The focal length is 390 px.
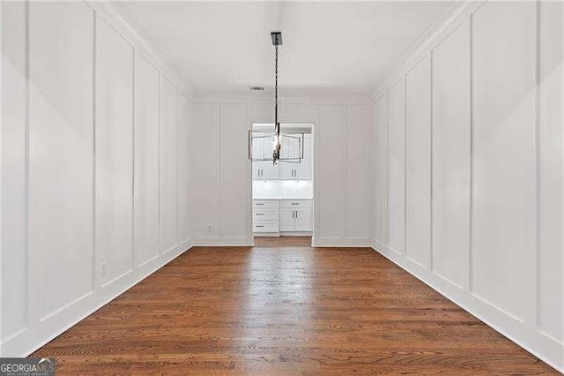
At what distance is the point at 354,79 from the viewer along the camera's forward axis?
6227mm

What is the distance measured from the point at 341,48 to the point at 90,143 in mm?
3116

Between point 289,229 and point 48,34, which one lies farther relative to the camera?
point 289,229

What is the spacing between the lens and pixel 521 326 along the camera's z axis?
8.70 feet

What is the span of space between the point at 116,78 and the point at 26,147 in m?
1.62

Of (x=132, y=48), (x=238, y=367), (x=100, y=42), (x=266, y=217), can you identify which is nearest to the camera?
(x=238, y=367)

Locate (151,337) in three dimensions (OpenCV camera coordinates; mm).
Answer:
(-931, 1062, 2766)

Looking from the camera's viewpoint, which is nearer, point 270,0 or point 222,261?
point 270,0

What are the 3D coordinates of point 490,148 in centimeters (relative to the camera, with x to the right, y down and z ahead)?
(165, -31, 308)

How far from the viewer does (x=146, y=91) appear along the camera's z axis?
15.5ft

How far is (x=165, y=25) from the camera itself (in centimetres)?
410

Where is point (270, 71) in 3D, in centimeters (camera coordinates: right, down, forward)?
(-16, -173, 577)

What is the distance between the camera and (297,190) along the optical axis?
32.1 ft

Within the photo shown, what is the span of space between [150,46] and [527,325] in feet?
15.2

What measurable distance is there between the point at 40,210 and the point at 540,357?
3.36 m

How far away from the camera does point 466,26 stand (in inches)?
137

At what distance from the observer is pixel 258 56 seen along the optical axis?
508 cm

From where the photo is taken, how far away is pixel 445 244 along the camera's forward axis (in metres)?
3.91

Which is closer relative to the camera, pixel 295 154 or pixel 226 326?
pixel 226 326

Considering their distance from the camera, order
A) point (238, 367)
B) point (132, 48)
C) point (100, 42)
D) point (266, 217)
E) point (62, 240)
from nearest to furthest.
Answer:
point (238, 367)
point (62, 240)
point (100, 42)
point (132, 48)
point (266, 217)

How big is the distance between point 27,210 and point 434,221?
370cm

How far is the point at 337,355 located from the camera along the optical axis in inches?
97.7

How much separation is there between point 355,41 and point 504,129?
7.42 ft
